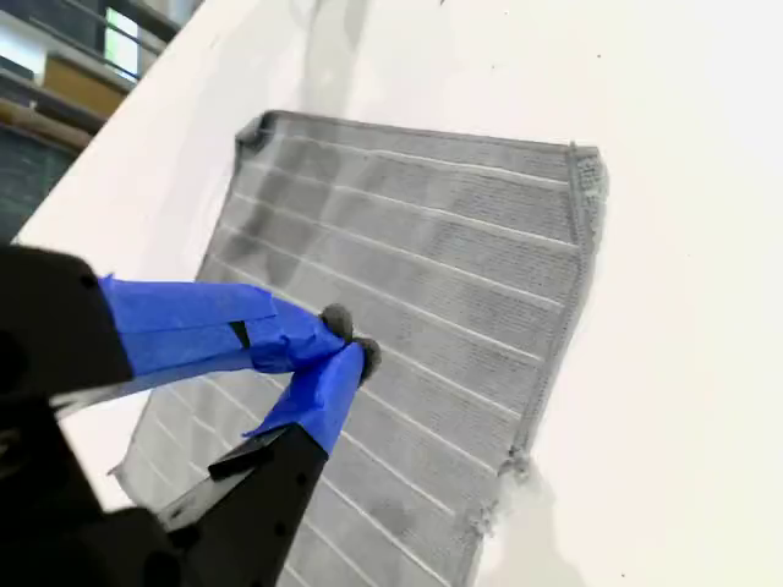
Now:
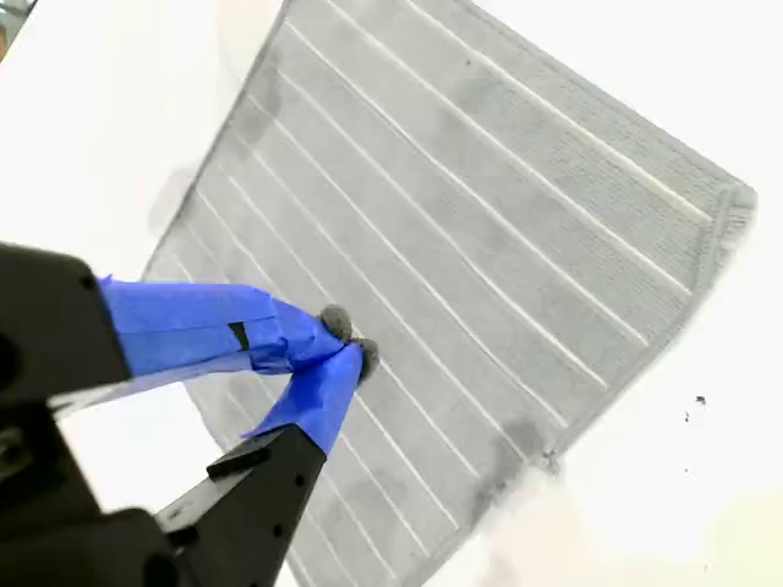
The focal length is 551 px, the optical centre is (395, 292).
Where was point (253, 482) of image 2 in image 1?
on the gripper
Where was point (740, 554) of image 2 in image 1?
out of view
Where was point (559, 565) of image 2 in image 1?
out of view
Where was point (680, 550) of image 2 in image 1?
out of view
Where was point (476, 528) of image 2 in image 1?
out of view
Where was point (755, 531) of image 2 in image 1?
out of view
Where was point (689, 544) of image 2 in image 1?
out of view
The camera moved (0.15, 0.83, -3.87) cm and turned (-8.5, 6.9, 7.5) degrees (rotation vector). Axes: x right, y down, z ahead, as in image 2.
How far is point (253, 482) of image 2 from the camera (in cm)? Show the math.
Same point in image 1: it moves with the camera, so can't triangulate
Estimated depth: about 8.9 cm
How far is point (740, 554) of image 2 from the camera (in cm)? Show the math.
Same point in image 1: out of view, so can't triangulate
Estimated depth: about 17.3 cm
